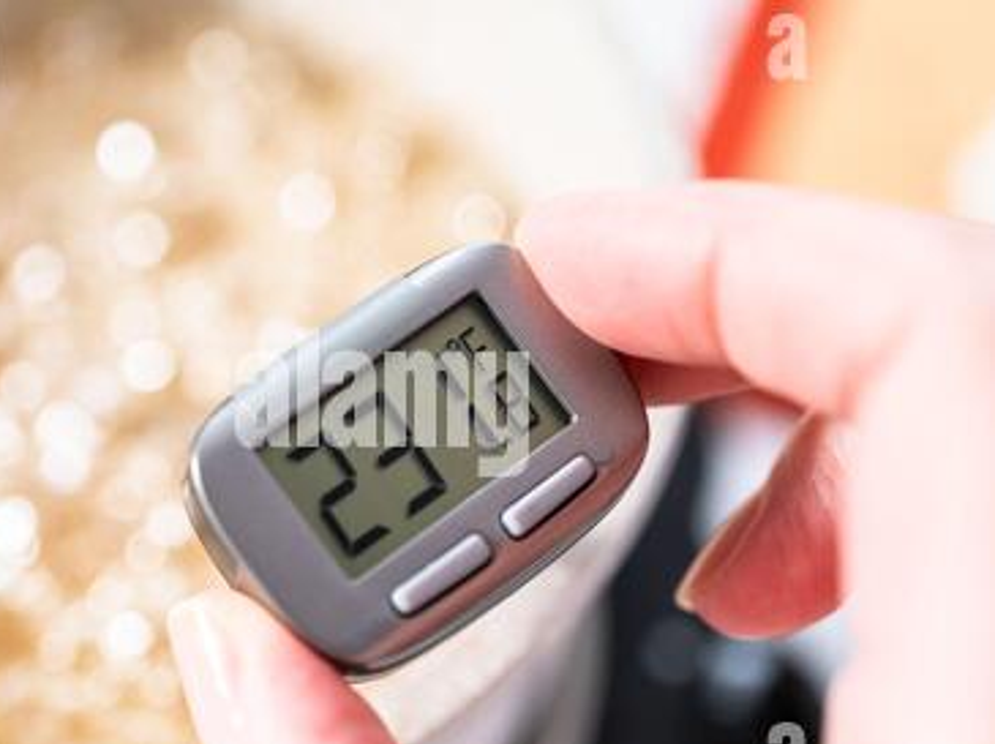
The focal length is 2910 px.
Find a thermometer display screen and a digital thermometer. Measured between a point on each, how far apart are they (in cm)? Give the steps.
Thermometer display screen: pixel (412, 437), depth: about 27.7 cm
Digital thermometer: pixel (415, 459), depth: about 27.7 cm
Difference across the image: about 0.2 cm
Depth difference = 27.7 - 27.7 = 0.0 cm
Straight-line distance = sqrt(difference across the image^2 + depth difference^2) = sqrt(0.2^2 + 0.0^2) = 0.2 cm
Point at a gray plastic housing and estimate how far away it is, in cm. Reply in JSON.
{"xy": [366, 606], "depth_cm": 27.1}
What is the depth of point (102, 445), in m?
0.354
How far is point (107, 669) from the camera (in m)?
0.339
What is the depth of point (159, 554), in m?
0.346
